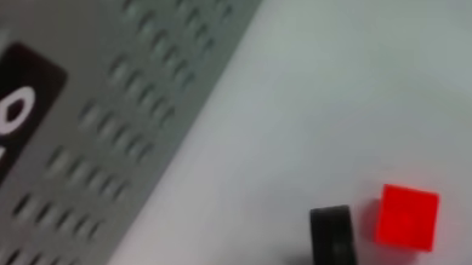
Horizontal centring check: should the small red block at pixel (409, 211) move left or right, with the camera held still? left
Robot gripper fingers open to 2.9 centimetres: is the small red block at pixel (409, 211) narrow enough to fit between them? Yes
